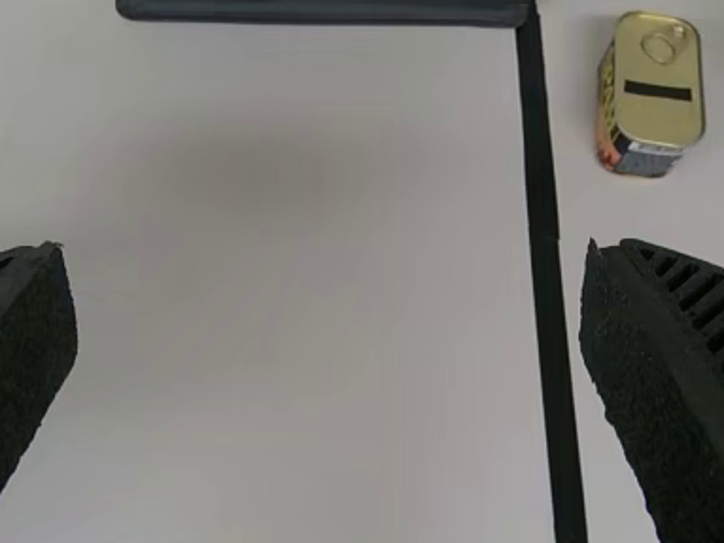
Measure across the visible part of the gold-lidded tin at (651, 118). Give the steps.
True span: about 10.7 cm
Opposite edges: (651, 14), (651, 176)
Span in the image = 176 - 14 = 162 px
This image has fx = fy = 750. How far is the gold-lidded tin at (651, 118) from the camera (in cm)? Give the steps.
Depth = focal length * true span / span in the image = 750 * 10.7 / 162 = 49.5 cm
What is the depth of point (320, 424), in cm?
42.0
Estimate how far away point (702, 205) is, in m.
0.48
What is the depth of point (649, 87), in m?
0.46
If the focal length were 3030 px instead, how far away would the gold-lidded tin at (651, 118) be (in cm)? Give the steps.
Depth = focal length * true span / span in the image = 3030 * 10.7 / 162 = 200.1 cm
